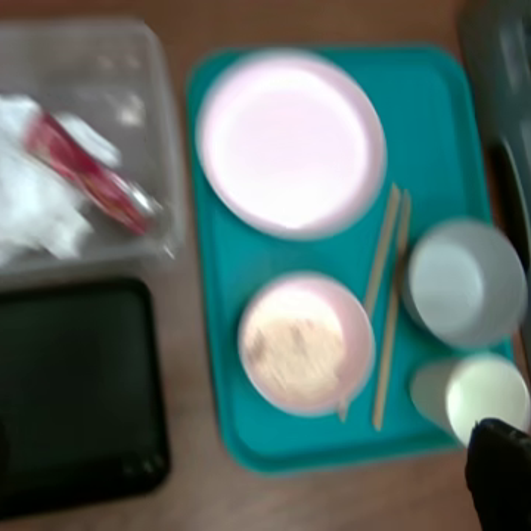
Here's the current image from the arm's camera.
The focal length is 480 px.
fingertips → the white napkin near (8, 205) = 36.6cm
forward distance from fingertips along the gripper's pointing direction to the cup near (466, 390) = 24.3cm
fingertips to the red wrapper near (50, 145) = 38.2cm
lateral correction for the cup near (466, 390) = right
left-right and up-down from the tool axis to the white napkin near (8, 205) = 19.2cm to the left, 5.6cm down
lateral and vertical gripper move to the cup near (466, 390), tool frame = 18.9cm to the right, 19.5cm down
